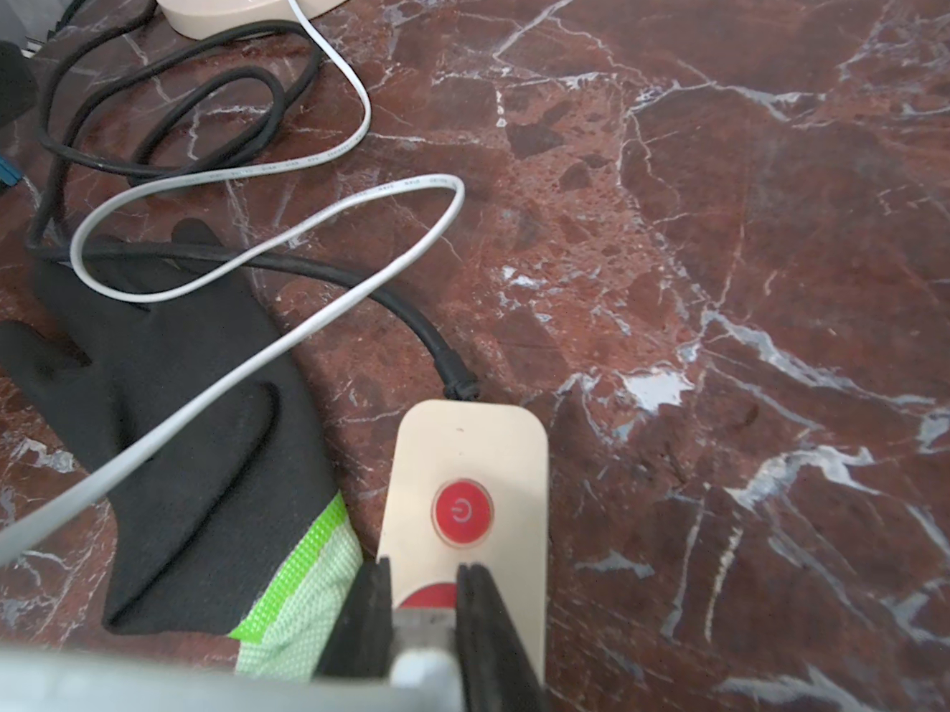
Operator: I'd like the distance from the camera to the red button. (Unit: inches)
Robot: 5.3
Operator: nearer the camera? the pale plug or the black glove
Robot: pale plug
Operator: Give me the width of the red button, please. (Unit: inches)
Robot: 0.7
